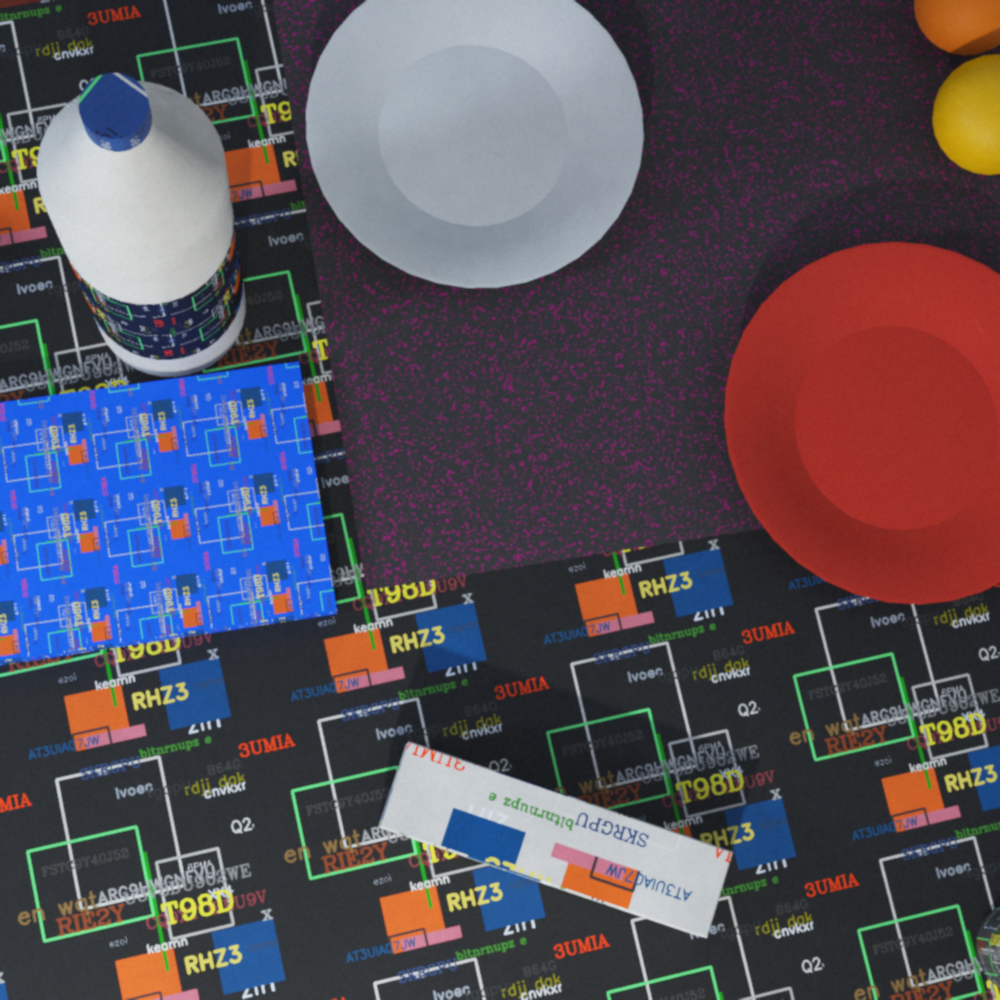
What's the front-to-back distance from the bottle at <146, 222> to the box at <556, 839>, relative to the camera?
A. 9.0 cm
B. 17.7 cm
Answer: B
Estimate how far from the lens the plate at <474, 135> is.
A. 171.8 cm
B. 77.2 cm
C. 115.1 cm
Answer: C
How far away from the viewer does the spot at pixel <803, 465> sit?
A. 52.5 cm
B. 113.4 cm
Answer: B
Tell me the distance from the viewpoint to the spot at pixel <300, 154>.
A. 193.4 cm
B. 114.3 cm
Answer: B
